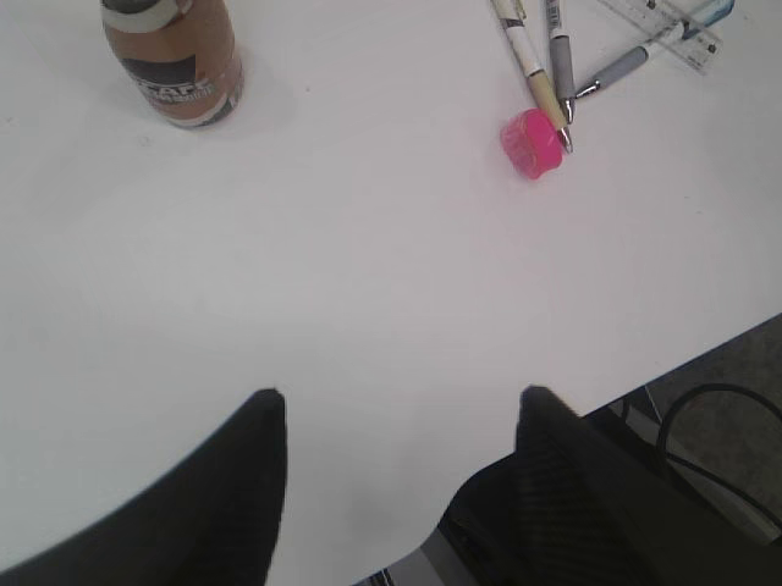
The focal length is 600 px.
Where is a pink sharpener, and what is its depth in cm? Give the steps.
Pixel: (528, 137)
Edge pixels: (515, 116), (548, 170)
Apparent size = √((548 − 515)² + (170 − 116)²) = 63 px
Physical size ≈ 3.7 cm
Depth = focal length × physical size ÷ apparent size = 600 × 3.7 ÷ 63 = 35.2 cm
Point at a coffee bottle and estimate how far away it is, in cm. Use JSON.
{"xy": [175, 45], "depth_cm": 26.6}
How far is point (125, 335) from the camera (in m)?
0.344
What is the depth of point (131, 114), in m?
0.353
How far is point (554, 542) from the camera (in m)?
0.098
